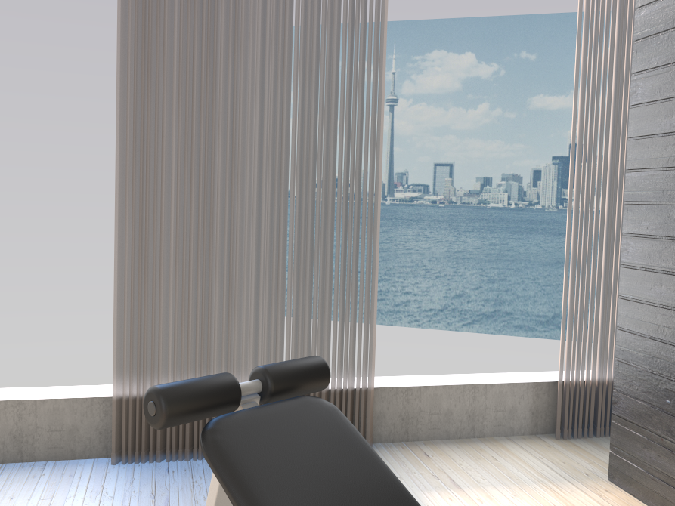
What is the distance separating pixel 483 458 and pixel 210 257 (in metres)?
1.47

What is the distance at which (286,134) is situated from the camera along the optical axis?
281 cm

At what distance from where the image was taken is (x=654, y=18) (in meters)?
2.54

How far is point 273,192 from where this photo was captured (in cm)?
284

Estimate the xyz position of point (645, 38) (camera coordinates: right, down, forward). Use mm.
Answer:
(1184, -827, 2587)

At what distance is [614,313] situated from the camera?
10.7 feet

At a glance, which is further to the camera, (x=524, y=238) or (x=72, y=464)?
(x=524, y=238)

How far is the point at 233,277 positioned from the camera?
111 inches

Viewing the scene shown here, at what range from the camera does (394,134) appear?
32.3 metres

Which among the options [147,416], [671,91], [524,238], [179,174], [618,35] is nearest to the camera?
[147,416]

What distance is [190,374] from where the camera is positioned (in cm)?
279

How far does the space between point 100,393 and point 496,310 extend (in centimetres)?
2998

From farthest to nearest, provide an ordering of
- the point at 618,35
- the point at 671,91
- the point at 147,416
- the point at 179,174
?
the point at 618,35 > the point at 179,174 > the point at 671,91 > the point at 147,416

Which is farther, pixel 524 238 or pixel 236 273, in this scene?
pixel 524 238

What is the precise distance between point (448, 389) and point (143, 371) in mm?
1393

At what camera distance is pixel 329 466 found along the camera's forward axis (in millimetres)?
1283

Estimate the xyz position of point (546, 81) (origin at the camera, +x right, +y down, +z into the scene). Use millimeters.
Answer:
(9391, -7749, 30268)

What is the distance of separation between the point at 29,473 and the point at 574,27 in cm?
3154

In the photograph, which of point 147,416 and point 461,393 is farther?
point 461,393

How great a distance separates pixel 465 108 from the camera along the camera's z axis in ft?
103

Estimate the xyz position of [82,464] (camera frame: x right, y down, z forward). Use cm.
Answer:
(-105, 86, 274)

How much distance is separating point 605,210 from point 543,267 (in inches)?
1135

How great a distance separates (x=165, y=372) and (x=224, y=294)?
0.40 meters
